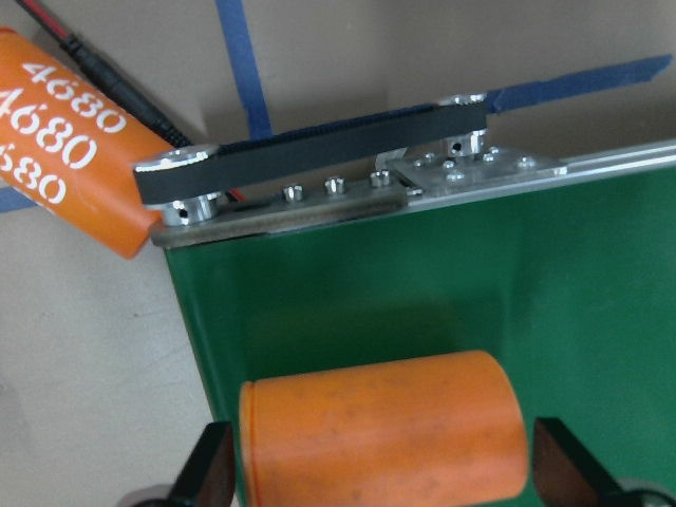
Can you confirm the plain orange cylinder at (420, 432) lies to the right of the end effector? Yep
